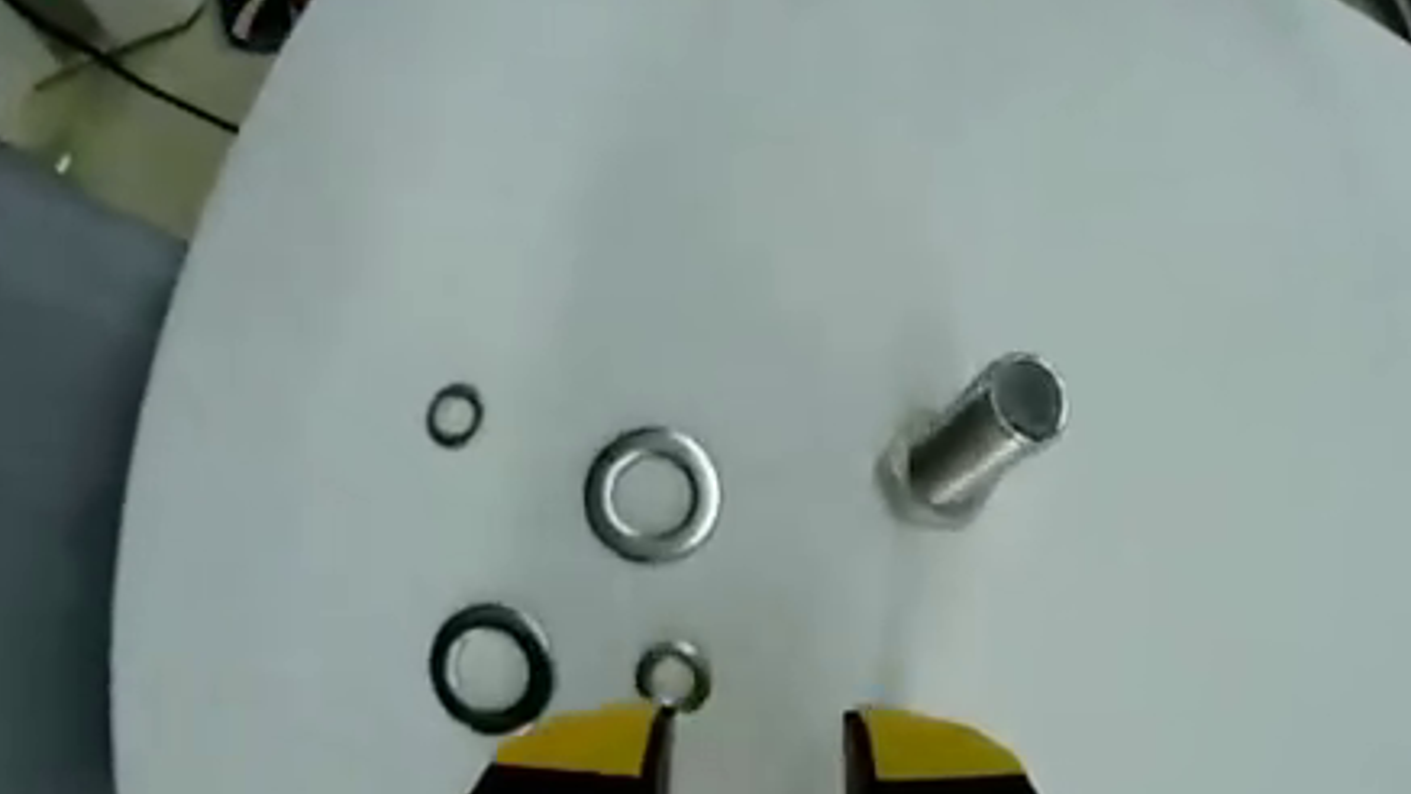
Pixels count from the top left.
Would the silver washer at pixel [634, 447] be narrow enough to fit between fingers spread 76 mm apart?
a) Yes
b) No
a
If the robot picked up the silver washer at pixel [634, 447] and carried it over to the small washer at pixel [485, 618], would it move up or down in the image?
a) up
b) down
b
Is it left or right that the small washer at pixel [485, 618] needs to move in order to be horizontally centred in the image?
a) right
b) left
a
